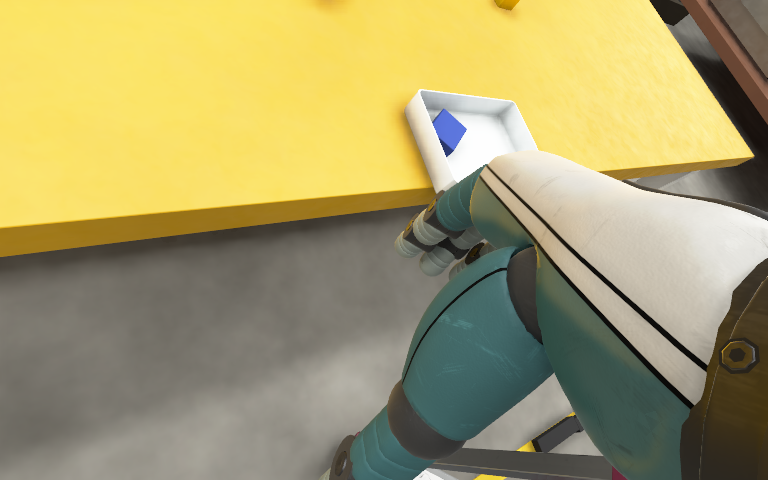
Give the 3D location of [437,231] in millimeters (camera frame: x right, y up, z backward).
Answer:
(23, 4, -185)

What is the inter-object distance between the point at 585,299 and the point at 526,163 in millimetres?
56

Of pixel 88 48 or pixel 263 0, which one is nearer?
pixel 88 48

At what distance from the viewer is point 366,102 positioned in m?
0.624

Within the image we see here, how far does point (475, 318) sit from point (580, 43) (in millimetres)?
1279

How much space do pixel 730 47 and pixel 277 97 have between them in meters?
3.967

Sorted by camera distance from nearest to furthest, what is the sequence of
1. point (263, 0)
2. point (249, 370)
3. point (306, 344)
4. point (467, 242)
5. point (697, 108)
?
point (467, 242), point (263, 0), point (249, 370), point (306, 344), point (697, 108)

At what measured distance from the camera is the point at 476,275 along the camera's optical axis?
92mm

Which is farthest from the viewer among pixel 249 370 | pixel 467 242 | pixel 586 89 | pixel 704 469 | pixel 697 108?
pixel 697 108

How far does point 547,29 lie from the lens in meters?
1.064

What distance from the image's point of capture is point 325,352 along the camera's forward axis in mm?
1257

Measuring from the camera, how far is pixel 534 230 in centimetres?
9.0

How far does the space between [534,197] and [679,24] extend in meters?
6.581

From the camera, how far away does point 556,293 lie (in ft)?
0.238

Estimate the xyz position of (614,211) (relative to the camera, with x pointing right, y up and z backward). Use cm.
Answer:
(4.0, 0.5, -7.3)

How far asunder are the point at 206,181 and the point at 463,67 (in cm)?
54.8

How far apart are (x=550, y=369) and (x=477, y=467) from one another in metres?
0.830

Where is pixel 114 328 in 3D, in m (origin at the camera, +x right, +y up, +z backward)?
(-0.649, -0.213, -1.026)

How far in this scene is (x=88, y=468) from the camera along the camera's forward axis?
899 millimetres

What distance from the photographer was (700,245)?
0.194 feet

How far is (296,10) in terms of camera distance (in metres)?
0.634

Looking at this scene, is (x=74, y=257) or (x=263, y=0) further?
(x=74, y=257)

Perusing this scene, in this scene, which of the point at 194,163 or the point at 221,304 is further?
the point at 221,304
